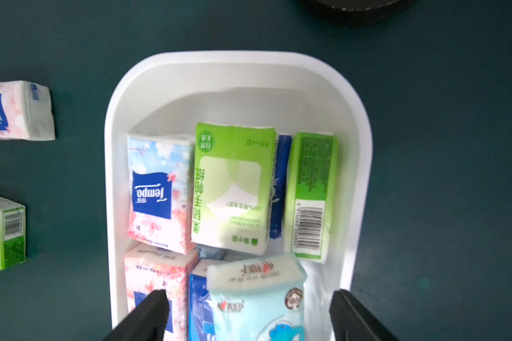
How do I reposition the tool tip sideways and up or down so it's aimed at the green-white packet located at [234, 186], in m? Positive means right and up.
-0.010, 0.027

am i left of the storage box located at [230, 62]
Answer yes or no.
No

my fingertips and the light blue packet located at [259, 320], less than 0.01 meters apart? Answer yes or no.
No

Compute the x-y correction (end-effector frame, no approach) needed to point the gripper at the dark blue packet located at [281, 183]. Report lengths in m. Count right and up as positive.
0.022, 0.025

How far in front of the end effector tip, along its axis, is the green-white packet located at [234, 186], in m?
0.060

